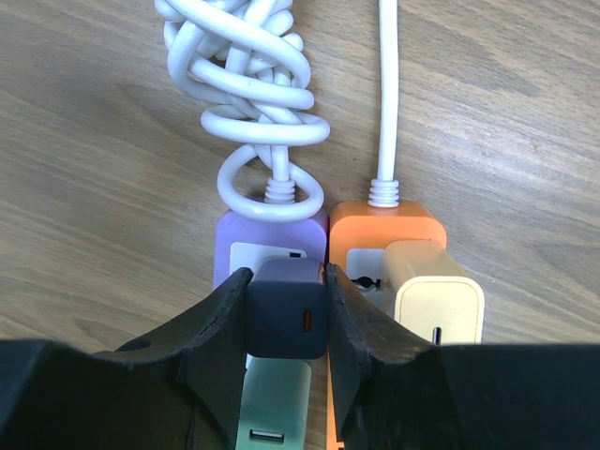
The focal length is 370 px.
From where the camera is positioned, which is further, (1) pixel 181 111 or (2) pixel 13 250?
(2) pixel 13 250

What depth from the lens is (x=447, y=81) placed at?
16.2cm

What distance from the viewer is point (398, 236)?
151 millimetres

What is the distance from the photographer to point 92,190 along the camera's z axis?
19.3 cm

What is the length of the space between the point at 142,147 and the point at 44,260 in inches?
3.58

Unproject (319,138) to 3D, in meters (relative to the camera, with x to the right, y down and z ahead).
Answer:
(0.007, -0.034, 0.143)

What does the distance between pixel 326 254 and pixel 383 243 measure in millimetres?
25

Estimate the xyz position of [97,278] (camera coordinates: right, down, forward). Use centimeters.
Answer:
(-11.5, 2.9, 20.7)

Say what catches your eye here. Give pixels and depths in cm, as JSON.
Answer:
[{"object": "pale green charger", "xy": [277, 400], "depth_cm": 13.3}, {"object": "dark navy cube plug", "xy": [287, 322], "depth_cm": 12.2}, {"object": "orange strip", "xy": [386, 221], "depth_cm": 15.0}, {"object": "cream charger", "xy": [437, 300], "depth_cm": 11.3}, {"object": "purple power strip", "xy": [270, 242], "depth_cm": 15.5}]

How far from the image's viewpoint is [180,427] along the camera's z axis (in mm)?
65

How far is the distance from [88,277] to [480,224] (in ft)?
0.691

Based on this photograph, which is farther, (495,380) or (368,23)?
(368,23)

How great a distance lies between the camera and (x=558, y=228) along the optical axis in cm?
17.4

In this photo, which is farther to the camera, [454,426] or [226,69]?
[226,69]

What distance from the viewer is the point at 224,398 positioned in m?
0.096

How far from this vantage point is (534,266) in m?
0.180

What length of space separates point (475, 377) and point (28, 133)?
0.229 metres

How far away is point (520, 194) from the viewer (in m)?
0.172
